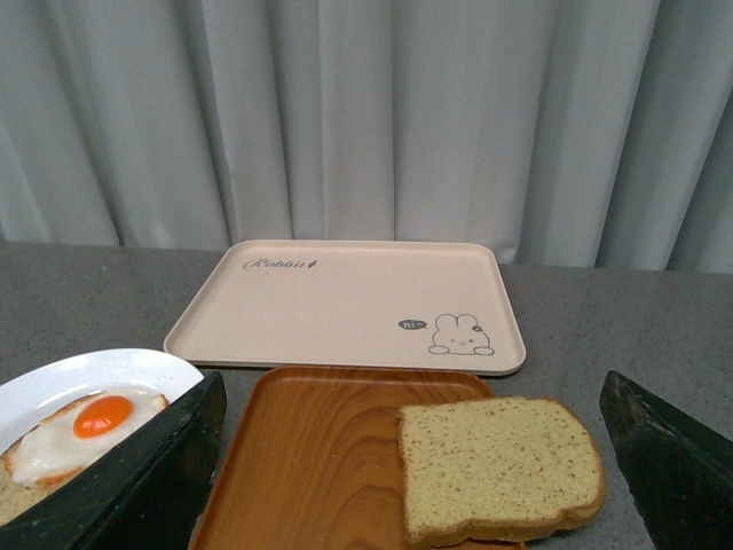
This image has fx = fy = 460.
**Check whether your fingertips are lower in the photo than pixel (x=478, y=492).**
no

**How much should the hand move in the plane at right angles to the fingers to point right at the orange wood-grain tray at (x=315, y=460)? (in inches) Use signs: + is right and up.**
-2.0, -9.5

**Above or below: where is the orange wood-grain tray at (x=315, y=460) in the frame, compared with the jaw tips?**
below

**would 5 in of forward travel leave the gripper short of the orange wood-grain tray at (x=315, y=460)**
yes

